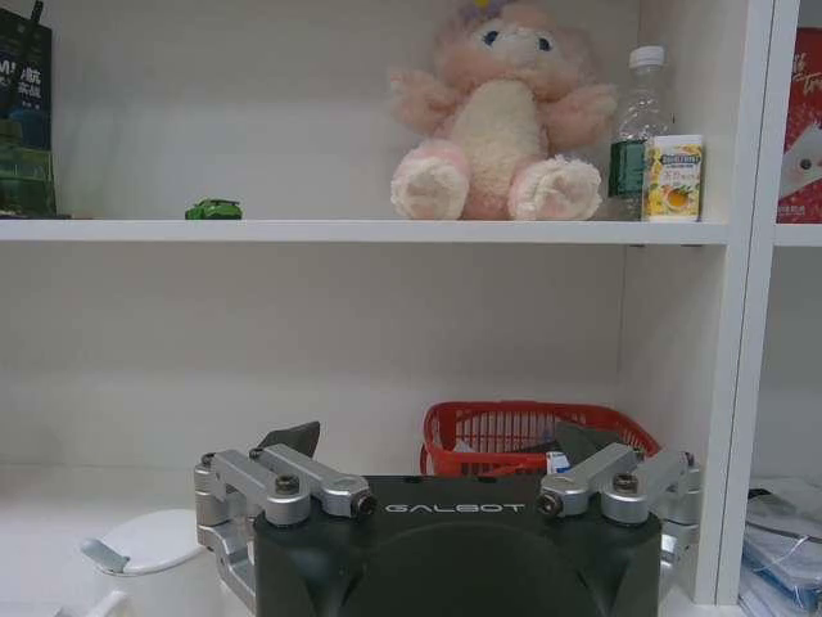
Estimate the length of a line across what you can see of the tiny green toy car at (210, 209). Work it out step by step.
Real size ≈ 5.3 cm
Edge pixels: (190, 209), (240, 209)
Size in pixels = 240 - 190 = 50 px
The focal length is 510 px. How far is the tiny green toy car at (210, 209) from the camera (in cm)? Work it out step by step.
Distance from the camera = focal length · real size / size in pixels = 510 · 5.3 / 50 = 54.1 cm
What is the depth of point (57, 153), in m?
0.687
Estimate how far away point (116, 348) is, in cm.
72.0
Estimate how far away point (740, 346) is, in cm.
43.3
